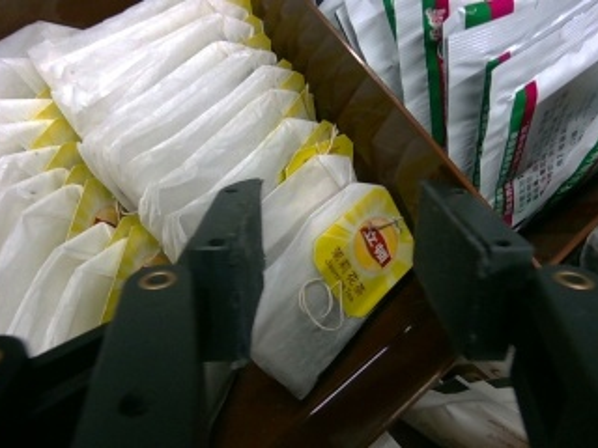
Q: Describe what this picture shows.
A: A black two-fingered gripper is positioned around a white tea bag with a yellow tag in a brown box filled with rows of similar tea bags, with white, green and red packets in a neighbouring compartment.
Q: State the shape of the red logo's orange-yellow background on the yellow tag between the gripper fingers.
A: Round
Q: Find the distance between the white tea bags near (199, 140) and the camera.
A: 10.1 centimetres.
Q: is the spot at pixel (60, 211) closer than 5.2 centimetres to the camera
Yes or no?
A: No.
Q: how far away is the spot at pixel (535, 49) from the camera in this shot
A: 9.5 centimetres.
